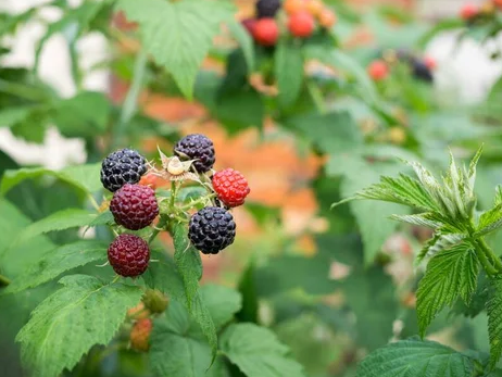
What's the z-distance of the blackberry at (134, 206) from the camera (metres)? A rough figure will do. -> 0.28 m
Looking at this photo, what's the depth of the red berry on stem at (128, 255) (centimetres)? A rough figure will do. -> 28 cm
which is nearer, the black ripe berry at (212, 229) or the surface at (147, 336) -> The black ripe berry at (212, 229)
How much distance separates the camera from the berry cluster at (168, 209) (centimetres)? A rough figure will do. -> 29 cm
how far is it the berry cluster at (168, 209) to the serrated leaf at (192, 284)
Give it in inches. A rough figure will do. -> 1 in
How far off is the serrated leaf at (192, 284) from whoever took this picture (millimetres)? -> 276 mm
